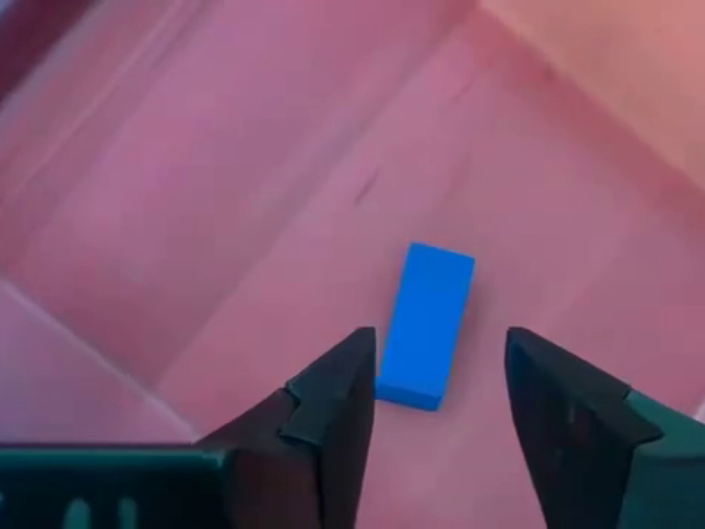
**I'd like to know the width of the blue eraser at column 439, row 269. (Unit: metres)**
0.020 meters

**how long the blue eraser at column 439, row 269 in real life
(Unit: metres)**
0.049 meters

